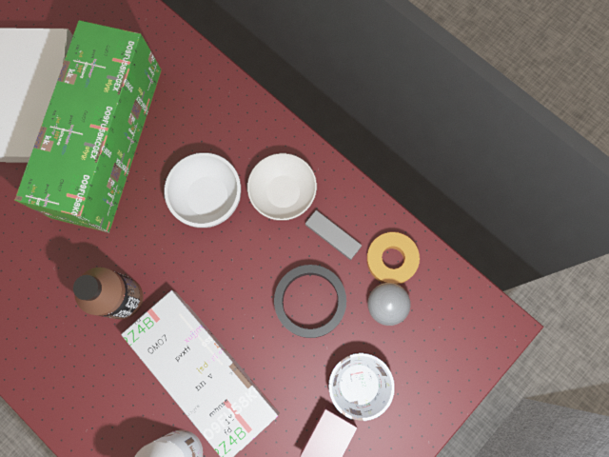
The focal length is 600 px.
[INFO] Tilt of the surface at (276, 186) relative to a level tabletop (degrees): 0°
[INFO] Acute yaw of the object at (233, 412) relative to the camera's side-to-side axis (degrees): 48°
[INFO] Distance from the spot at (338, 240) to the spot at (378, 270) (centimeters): 7.0 cm
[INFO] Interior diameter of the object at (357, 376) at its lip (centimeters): 7.5 cm
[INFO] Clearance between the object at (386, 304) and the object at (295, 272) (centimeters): 2.8 cm
